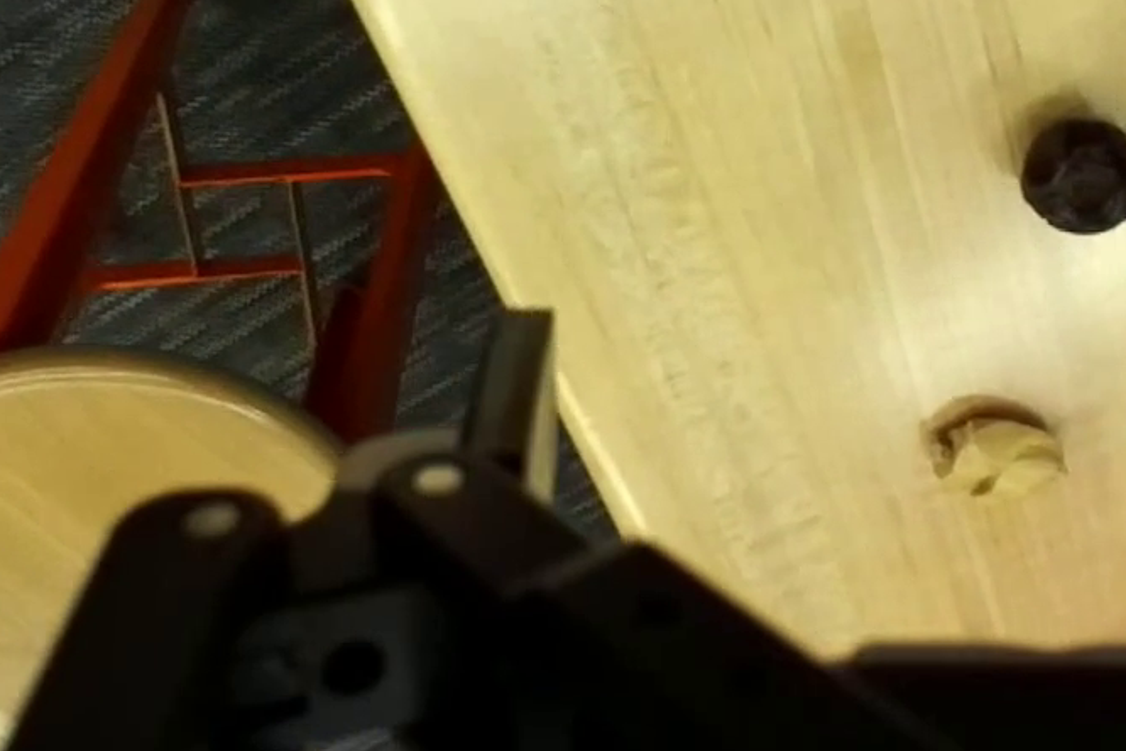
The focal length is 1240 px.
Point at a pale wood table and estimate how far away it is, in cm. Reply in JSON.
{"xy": [754, 56], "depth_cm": 27.1}
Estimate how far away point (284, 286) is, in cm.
133.2
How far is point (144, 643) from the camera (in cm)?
9.1
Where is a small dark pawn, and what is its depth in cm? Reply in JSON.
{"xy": [1099, 175], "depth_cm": 27.0}
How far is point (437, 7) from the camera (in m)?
0.26
